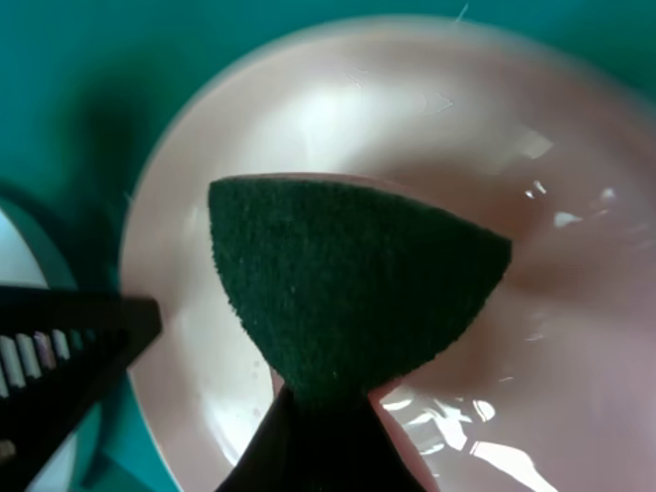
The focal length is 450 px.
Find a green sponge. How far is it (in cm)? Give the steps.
Pixel: (361, 274)
Endpoints: (322, 409), (366, 188)
Apparent span = sqrt((366 - 322)**2 + (409 - 188)**2) = 225 px
Actual span ~ 3.9 cm
Depth = focal length * actual span / apparent span = 450 * 3.9 / 225 = 7.8 cm
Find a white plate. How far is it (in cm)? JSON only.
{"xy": [589, 394], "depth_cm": 11.2}
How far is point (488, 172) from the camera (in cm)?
11.4
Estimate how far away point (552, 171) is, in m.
0.11
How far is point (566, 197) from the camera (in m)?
0.11
